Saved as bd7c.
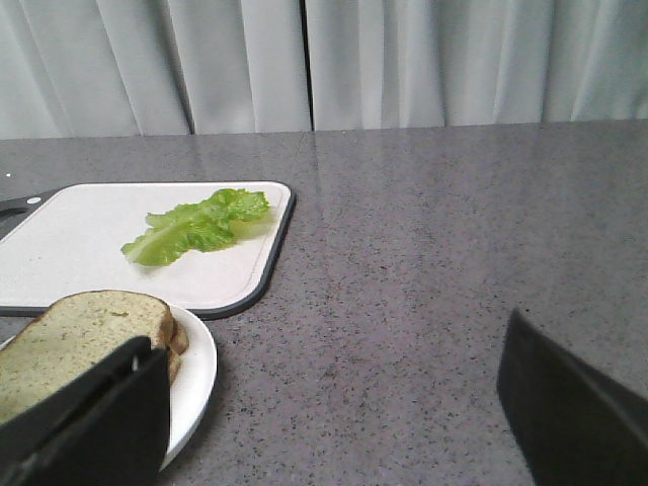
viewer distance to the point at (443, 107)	74.6 cm.
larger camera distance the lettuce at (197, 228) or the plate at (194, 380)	The lettuce.
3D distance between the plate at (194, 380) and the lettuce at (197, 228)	19.4 cm.
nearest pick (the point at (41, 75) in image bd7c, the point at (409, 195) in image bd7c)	The point at (409, 195) in image bd7c.
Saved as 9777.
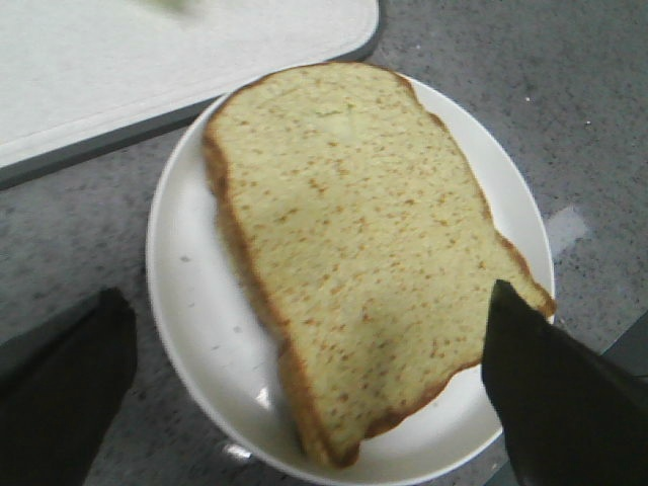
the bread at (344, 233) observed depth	19.0 cm.
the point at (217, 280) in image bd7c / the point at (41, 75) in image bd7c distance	54.5 cm.
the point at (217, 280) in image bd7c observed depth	45.6 cm.
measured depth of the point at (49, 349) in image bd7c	34.3 cm.
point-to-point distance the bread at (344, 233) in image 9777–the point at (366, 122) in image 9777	5.2 cm.
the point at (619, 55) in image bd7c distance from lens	67.7 cm.
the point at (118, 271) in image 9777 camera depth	19.6 cm.
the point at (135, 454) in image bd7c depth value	10.0 cm.
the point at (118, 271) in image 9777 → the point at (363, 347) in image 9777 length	9.9 cm.
